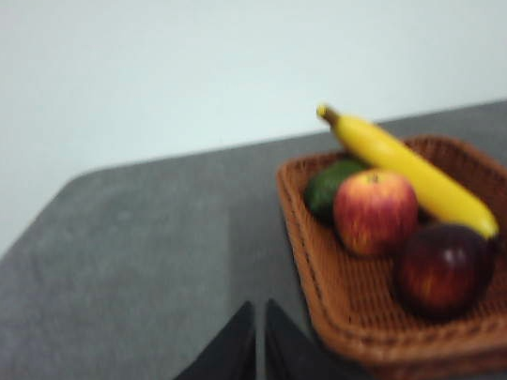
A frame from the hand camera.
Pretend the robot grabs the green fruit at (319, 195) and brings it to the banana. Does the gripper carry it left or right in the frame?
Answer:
Right
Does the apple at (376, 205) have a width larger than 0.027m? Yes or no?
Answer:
Yes
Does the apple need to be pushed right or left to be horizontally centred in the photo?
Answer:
Left
